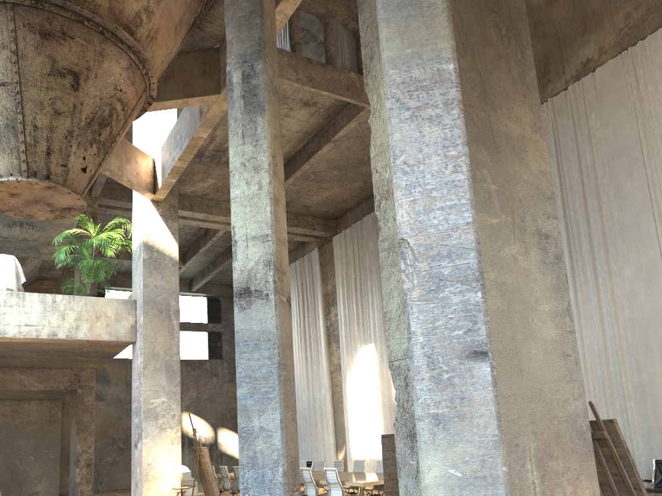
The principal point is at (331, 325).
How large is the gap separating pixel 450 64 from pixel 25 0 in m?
3.52

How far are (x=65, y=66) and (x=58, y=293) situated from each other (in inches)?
853

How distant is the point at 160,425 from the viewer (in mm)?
8942

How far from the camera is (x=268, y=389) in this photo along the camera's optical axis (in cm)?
377

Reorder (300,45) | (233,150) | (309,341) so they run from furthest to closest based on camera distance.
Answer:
1. (309,341)
2. (300,45)
3. (233,150)

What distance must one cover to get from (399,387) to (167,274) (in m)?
6.84

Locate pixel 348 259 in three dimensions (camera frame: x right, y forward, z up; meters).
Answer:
(0.59, 19.67, 2.27)

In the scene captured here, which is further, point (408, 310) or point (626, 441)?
point (626, 441)

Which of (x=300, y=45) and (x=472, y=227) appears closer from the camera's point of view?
(x=472, y=227)

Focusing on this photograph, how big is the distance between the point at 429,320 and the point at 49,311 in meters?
8.09

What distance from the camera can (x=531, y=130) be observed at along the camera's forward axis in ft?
12.9

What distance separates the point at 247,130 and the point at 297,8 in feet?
31.7

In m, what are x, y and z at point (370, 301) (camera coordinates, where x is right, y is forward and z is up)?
(1.28, 18.33, 0.74)

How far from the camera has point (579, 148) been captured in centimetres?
1207

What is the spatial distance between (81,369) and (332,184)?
916 cm

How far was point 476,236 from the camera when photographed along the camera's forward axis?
2.30 metres

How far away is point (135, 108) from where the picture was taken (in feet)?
17.1

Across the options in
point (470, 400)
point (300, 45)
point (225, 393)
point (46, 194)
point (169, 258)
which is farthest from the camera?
point (225, 393)

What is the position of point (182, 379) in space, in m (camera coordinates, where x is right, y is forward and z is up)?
(-6.86, 26.27, -2.53)

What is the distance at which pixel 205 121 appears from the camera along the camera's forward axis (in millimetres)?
7418

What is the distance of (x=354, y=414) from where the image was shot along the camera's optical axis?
18.8 meters

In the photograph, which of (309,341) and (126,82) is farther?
(309,341)

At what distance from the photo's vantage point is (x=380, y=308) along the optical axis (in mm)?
17784
